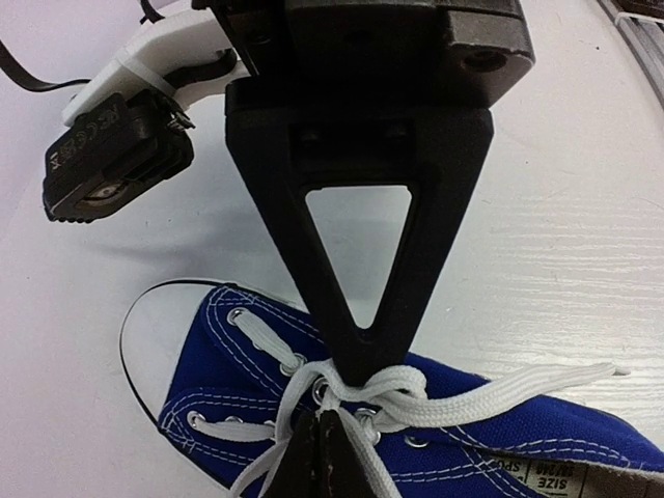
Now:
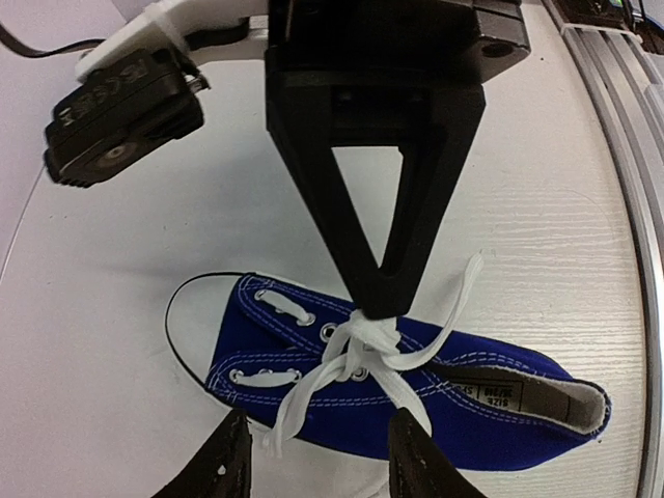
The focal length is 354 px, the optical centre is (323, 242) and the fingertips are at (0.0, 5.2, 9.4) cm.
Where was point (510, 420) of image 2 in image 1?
out of view
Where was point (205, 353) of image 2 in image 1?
[160, 383]
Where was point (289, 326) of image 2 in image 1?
[269, 373]
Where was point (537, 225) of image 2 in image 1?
[608, 241]
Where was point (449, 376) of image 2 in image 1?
[493, 449]
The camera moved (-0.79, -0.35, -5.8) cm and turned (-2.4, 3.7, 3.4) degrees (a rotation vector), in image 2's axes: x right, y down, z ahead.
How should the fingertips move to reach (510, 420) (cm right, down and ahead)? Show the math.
In image 1: out of view, so can't triangulate
Depth by eye ≈ 12.9 cm
Right of the camera ≈ 8.4 cm
Down from the camera ≈ 8.0 cm
Offset = (right, down, depth) − fingertips = (8.4, 8.0, 12.9) − (0.0, 5.2, 9.4) = (8.4, 2.8, 3.5) cm
Would closing now pinch that exact spot? no
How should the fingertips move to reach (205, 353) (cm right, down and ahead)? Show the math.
In image 1: (160, 383)
Lens distortion: too large to triangulate
Depth by eye ≈ 19.1 cm
Right of the camera ≈ -6.8 cm
Down from the camera ≈ 6.4 cm
Offset = (right, down, depth) − fingertips = (-6.8, 6.4, 19.1) − (0.0, 5.2, 9.4) = (-6.8, 1.2, 9.7) cm
Would closing now pinch that exact spot? no
